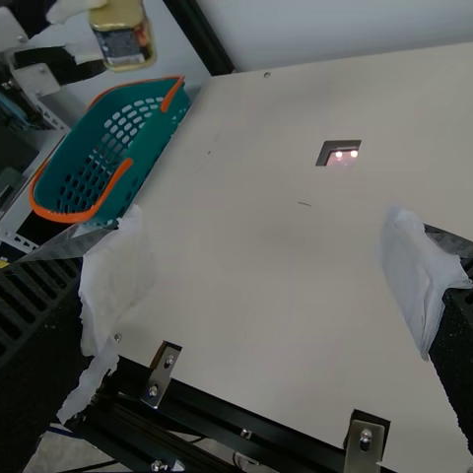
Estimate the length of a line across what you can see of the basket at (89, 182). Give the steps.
True span ≈ 39.1 cm
Edges: (57, 221), (172, 77)
Apparent span = √((172 − 57)² + (221 − 77)²) = 184 px
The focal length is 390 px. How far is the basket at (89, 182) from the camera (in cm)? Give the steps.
Depth = focal length × true span / apparent span = 390 × 39.1 / 184 = 82.9 cm
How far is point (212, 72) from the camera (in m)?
0.862
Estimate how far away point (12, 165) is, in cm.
117.0
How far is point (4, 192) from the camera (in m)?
1.149
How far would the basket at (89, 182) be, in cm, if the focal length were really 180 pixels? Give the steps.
Depth = focal length × true span / apparent span = 180 × 39.1 / 184 = 38.2 cm
